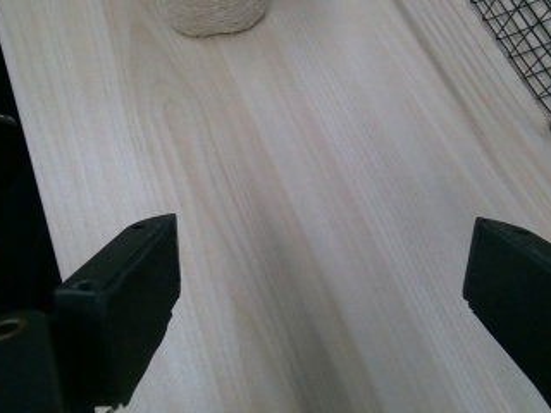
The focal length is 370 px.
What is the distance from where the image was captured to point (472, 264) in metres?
0.093

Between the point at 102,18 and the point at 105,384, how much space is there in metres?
0.202

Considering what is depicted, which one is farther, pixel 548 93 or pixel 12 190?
pixel 12 190

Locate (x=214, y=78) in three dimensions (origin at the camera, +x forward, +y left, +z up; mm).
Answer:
(192, 31, 66)

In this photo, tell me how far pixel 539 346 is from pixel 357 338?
0.091m

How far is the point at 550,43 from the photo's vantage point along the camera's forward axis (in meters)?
0.194

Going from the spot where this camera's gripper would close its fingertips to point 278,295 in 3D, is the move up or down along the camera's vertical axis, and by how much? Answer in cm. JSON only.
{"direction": "down", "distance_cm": 3.0}

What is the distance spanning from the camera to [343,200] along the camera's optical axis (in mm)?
173

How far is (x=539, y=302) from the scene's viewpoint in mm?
72

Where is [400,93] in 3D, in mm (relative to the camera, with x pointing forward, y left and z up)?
(188, -64, 57)

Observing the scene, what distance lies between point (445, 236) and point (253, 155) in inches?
3.79

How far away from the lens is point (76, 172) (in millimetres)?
179

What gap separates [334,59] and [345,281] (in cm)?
11.4

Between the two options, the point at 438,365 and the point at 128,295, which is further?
the point at 438,365

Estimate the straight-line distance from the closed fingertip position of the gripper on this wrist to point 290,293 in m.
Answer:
0.058

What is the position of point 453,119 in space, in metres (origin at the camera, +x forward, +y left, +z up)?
(0.184, -0.089, 0.043)

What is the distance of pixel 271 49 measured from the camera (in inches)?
7.76

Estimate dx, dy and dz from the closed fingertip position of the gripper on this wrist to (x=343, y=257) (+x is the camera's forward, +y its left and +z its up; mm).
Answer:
(54, -19, -14)

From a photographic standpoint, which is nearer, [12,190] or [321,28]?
[321,28]

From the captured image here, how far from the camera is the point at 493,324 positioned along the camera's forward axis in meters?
0.086

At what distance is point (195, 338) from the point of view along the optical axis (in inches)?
6.22

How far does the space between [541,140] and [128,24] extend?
221 millimetres

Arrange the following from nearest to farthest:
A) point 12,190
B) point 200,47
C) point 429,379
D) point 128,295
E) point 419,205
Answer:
1. point 128,295
2. point 429,379
3. point 419,205
4. point 200,47
5. point 12,190

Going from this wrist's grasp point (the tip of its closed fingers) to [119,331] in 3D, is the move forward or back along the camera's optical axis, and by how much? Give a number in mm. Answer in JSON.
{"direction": "back", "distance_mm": 43}

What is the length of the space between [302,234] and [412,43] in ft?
0.392

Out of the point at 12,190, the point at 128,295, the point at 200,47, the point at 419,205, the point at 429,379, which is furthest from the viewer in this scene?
the point at 12,190

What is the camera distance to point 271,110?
18.7cm
